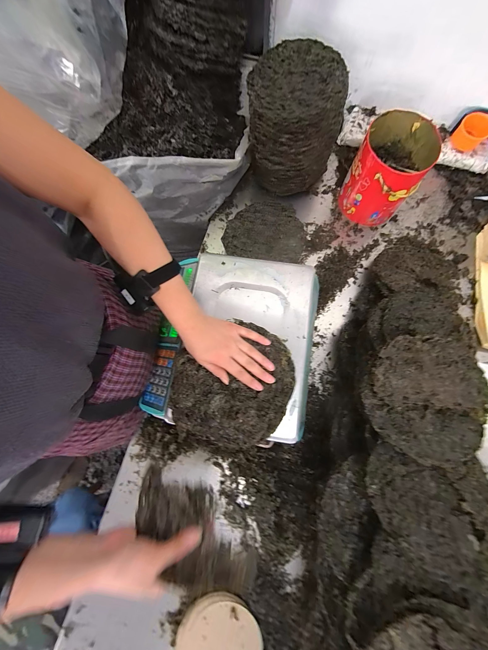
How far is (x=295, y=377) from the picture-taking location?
0.409 m

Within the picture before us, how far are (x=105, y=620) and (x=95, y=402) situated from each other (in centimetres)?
53.6

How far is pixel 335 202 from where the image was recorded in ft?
2.215

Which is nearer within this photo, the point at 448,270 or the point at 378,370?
the point at 378,370

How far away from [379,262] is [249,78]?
0.498 m

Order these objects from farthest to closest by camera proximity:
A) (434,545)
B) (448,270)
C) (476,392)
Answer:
1. (448,270)
2. (476,392)
3. (434,545)

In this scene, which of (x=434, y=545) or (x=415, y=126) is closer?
(x=434, y=545)

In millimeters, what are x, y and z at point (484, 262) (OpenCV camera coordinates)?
(646, -166, 605)

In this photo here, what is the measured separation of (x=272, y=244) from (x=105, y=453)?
4.460ft

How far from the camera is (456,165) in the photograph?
66.9 centimetres

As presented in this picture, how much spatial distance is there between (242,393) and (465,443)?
1.211ft

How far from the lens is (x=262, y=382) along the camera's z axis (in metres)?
0.402

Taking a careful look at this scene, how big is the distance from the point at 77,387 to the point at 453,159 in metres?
1.047

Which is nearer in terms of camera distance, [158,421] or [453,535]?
[453,535]

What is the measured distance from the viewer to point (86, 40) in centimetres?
50.9

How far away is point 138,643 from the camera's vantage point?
1.623 ft

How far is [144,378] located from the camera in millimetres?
431

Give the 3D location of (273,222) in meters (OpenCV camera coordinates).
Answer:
(0.081, -0.270, 0.622)

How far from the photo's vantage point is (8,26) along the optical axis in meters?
0.461

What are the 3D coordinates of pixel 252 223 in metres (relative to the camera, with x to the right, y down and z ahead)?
(0.024, -0.267, 0.626)

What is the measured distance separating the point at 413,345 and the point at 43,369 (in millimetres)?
527

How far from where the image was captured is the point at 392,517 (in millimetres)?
339

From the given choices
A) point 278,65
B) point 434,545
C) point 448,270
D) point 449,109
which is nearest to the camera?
point 434,545
